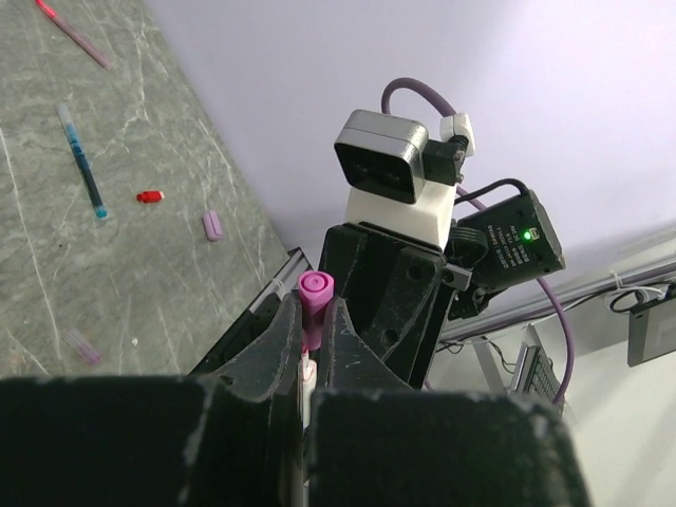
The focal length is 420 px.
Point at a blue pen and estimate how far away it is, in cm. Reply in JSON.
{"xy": [64, 115], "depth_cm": 47.0}
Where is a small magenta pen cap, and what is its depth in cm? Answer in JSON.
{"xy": [315, 284], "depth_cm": 14.0}
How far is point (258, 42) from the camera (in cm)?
75.8
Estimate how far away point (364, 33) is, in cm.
71.6
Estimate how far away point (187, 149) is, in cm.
67.0
